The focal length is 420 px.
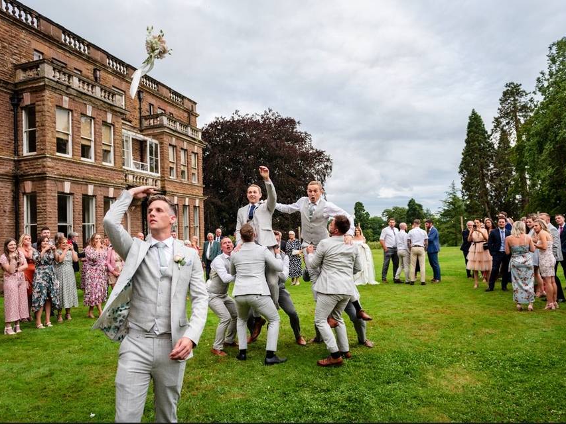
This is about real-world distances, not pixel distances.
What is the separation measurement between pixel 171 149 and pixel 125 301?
87.5ft

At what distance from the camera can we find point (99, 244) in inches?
440

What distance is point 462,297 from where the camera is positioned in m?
12.4

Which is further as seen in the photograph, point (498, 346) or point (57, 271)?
point (57, 271)

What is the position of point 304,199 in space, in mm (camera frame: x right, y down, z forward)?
(376, -220, 7518)

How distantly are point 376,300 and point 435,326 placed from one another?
11.3 ft

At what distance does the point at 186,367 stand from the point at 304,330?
3.06 m

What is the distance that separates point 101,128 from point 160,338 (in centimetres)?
2060

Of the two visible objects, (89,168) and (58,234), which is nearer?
(58,234)

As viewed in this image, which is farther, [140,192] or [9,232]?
[9,232]

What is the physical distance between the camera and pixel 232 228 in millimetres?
37472

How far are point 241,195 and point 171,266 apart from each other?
32347 millimetres

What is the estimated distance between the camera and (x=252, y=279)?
678cm

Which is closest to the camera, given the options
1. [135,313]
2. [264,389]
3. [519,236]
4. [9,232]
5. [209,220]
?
[135,313]

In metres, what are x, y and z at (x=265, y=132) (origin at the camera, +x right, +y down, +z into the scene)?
(-1.59, -7.27, 38.10)

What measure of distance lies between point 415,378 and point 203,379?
2949 mm

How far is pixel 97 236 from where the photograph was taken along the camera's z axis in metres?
11.1

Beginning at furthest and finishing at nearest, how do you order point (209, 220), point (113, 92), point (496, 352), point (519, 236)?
1. point (209, 220)
2. point (113, 92)
3. point (519, 236)
4. point (496, 352)

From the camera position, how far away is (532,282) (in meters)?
10.2

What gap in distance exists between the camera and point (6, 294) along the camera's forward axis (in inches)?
353

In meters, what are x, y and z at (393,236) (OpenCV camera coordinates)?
(4.24, 0.96, 16.28)

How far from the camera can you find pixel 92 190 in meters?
20.6

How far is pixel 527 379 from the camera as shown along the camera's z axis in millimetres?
5654
